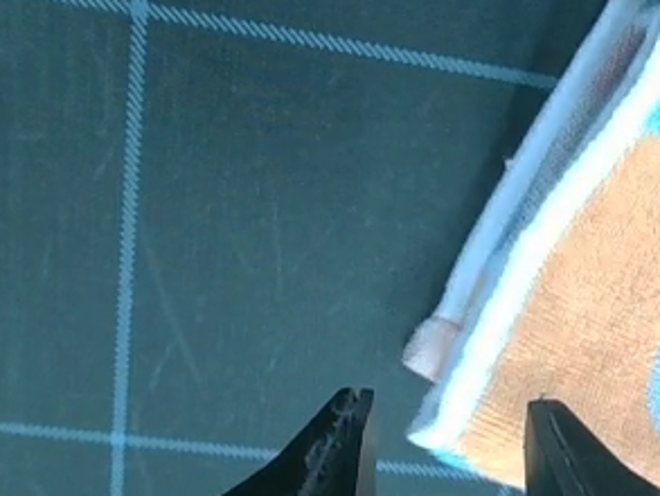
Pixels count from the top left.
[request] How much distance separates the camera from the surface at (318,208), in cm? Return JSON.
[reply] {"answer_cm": 21.1}
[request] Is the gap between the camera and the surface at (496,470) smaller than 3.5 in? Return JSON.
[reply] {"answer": false}
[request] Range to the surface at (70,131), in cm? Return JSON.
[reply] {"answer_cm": 20.7}
